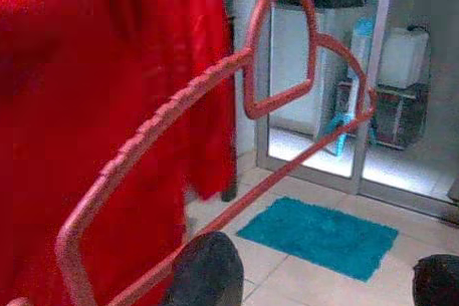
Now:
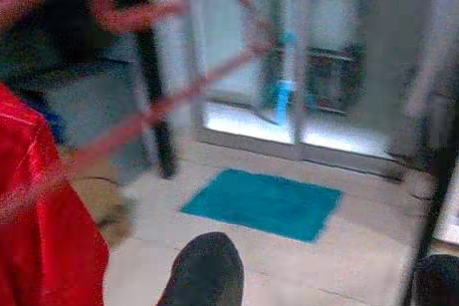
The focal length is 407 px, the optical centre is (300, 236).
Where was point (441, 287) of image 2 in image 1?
on the gripper
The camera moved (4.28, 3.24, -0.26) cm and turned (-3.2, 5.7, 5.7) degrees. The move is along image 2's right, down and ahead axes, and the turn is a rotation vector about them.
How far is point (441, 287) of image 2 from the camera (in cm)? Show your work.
Match in image 1: it moves with the camera, so can't triangulate
Depth by eye ≈ 8.9 cm
